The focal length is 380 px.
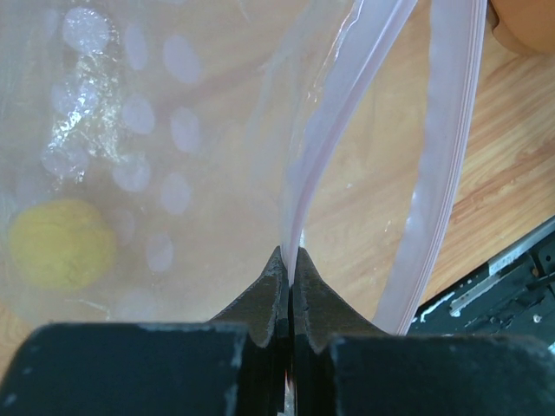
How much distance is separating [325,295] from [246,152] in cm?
23.7

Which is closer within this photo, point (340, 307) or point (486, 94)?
point (340, 307)

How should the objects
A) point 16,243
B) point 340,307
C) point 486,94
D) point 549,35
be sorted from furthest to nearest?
1. point 486,94
2. point 549,35
3. point 16,243
4. point 340,307

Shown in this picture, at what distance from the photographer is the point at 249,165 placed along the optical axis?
320 mm

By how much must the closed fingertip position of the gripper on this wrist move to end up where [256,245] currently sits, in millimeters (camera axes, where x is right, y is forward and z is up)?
(-24, 175, -14)

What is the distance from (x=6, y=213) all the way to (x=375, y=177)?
0.989 ft

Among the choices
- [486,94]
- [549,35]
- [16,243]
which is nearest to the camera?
[16,243]

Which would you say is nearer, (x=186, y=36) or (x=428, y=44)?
(x=186, y=36)

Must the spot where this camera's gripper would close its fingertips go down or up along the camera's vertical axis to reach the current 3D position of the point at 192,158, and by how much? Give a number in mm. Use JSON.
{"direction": "up", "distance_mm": 60}

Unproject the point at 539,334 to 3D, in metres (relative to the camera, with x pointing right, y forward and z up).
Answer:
(0.278, 0.379, -0.134)

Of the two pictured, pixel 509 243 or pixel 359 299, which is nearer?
pixel 359 299

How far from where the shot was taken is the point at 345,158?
0.34m

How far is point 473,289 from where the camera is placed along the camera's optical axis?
1.208 ft

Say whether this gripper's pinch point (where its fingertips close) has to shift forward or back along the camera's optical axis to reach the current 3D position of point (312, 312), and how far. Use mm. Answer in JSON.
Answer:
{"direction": "back", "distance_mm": 64}

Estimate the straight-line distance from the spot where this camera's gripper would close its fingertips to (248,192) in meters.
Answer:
0.18

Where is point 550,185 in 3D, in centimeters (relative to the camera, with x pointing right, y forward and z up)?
(28.9, 38.1, 2.4)

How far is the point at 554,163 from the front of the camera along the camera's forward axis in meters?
0.38

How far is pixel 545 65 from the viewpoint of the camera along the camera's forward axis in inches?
14.77

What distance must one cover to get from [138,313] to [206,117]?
0.559 feet

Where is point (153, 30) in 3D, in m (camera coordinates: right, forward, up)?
(-0.099, 0.304, 0.142)

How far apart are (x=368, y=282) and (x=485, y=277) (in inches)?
5.08

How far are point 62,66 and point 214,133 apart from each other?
0.403 feet

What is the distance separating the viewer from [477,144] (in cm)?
36.3

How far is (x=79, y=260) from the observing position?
301 millimetres

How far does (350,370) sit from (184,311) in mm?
304

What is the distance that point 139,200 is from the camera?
0.31 metres

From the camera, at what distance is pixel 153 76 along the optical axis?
30.4cm
